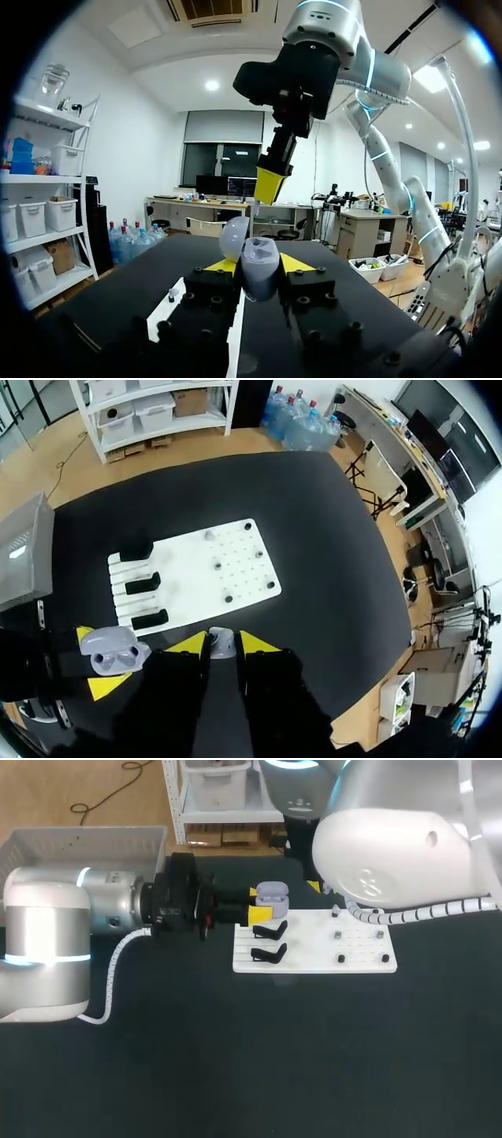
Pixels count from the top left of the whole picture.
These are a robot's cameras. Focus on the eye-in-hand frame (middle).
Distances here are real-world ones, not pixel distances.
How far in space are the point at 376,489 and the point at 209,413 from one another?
1565 millimetres

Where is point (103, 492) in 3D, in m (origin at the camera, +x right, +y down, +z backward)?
(-0.341, -0.179, -0.331)

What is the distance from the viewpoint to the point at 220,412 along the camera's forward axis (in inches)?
54.26

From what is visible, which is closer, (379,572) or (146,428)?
(379,572)

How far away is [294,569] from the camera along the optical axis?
382 millimetres

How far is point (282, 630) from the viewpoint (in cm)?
34.2

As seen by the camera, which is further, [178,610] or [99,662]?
[178,610]

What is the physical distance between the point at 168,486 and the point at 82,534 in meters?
0.219

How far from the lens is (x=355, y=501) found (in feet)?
1.634

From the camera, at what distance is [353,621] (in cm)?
38.2

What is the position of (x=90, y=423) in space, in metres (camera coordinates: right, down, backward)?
(-1.115, -1.051, -0.727)

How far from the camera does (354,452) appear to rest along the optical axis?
191.2 cm

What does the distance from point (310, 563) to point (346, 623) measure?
15.5 centimetres

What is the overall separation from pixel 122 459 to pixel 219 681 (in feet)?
5.753

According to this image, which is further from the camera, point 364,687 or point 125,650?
point 364,687

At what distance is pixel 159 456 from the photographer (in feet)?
4.147

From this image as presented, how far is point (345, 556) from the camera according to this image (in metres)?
0.424
